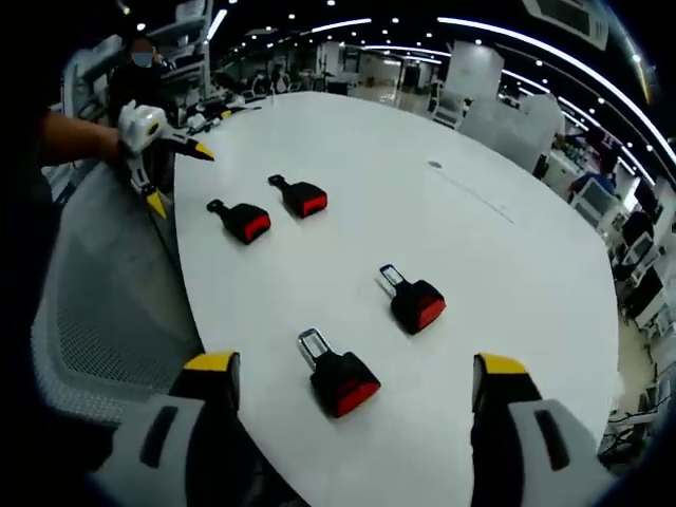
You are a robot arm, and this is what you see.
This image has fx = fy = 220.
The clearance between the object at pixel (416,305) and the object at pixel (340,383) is 6 cm.
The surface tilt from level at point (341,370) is 23 degrees.
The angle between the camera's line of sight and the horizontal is 48 degrees.
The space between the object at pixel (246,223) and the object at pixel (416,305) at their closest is 16 cm.
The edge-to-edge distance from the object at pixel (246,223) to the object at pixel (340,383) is 15 cm.
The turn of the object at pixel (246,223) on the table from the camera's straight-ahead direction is 57 degrees.
